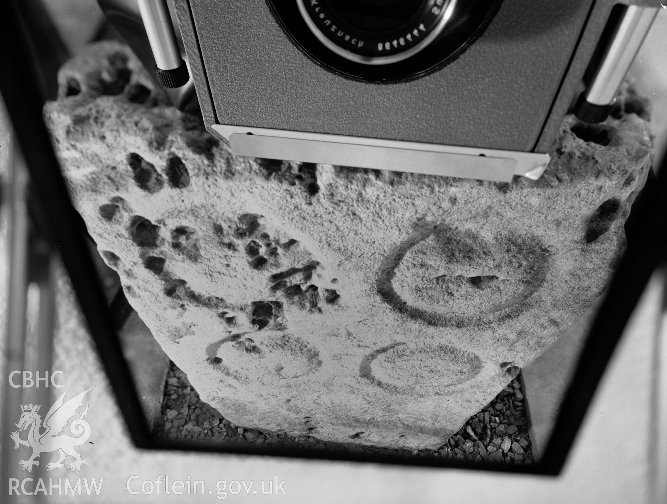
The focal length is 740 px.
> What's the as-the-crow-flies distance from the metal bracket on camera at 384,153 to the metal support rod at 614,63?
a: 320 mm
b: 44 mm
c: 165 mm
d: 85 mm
d: 85 mm
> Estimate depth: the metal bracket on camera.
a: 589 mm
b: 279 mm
b: 279 mm
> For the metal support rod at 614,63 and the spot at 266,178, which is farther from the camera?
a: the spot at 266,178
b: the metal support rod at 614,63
a: the spot at 266,178
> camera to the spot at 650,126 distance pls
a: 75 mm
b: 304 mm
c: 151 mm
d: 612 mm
b: 304 mm
